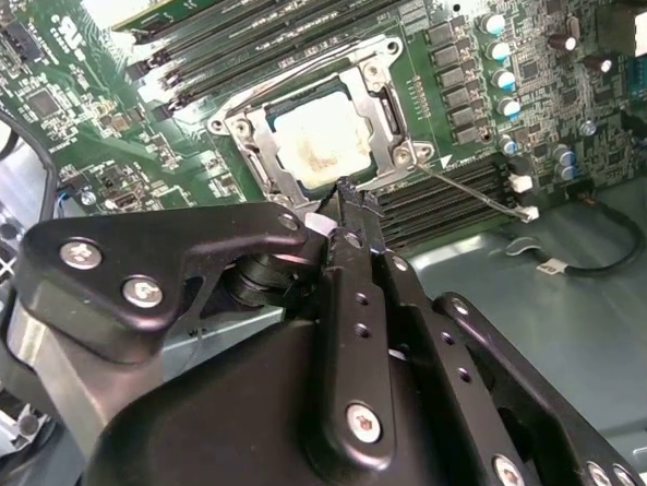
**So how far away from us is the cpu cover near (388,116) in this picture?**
The camera is 8.4 in from the cpu cover near (388,116).

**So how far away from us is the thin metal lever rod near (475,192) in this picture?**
The camera is 9.5 in from the thin metal lever rod near (475,192).

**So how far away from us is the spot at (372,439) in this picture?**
The camera is 2.4 in from the spot at (372,439).

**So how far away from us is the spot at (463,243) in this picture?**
The camera is 10.2 in from the spot at (463,243).

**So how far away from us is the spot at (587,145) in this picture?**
The camera is 9.0 in from the spot at (587,145).

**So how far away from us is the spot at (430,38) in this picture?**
The camera is 7.7 in from the spot at (430,38).

